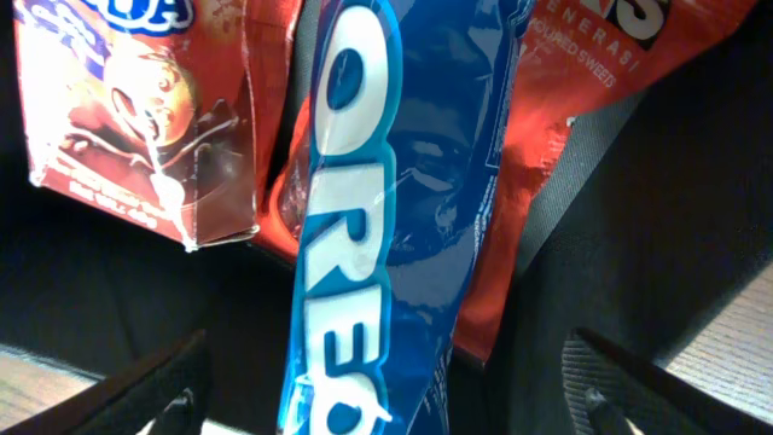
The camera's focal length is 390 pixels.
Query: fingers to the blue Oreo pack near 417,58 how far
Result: My estimate: 6.8cm.
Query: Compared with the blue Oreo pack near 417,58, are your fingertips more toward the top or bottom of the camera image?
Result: The fingertips are closer to the bottom edge than the blue Oreo pack near 417,58.
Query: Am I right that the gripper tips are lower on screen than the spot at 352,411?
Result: No.
